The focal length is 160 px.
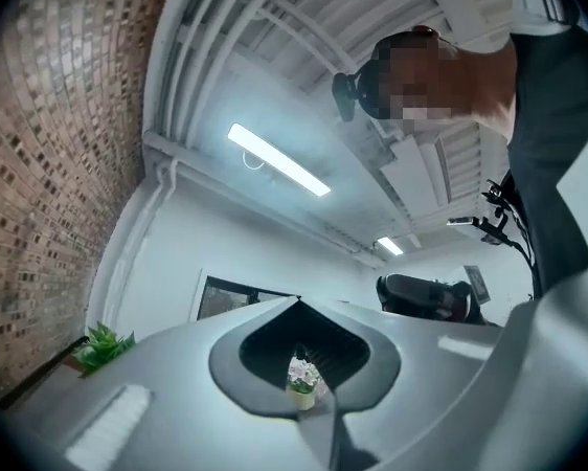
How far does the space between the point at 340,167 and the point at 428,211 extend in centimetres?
175.0

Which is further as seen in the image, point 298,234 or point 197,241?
point 298,234

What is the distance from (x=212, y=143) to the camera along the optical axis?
1900 millimetres

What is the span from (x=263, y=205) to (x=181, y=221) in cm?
122.2

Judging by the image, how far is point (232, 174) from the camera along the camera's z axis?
6.425 ft

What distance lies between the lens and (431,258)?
3.356 m

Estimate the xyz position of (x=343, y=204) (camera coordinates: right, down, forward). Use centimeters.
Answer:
(88.7, -54.6, 269.8)

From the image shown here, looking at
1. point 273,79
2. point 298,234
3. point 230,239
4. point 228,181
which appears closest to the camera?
point 273,79

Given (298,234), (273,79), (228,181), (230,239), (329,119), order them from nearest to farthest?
(273,79), (329,119), (228,181), (230,239), (298,234)

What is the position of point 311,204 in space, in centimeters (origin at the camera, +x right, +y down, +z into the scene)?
(31.2, -55.8, 279.5)

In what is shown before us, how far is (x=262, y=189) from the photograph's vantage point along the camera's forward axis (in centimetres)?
228.9

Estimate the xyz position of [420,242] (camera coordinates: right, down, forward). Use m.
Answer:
(3.376, 0.233, 3.574)

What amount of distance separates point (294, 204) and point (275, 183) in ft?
1.680

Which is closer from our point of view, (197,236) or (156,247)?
(156,247)

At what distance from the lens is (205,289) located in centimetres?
209.1

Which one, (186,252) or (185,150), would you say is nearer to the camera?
(185,150)

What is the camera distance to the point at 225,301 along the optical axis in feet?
7.440

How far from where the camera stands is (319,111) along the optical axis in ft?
4.276

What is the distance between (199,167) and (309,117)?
4.471 feet

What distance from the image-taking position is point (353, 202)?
102.97 inches

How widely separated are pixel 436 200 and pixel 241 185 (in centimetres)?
296.8

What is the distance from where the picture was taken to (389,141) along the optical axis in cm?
152.4

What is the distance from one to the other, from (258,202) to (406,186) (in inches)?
81.80
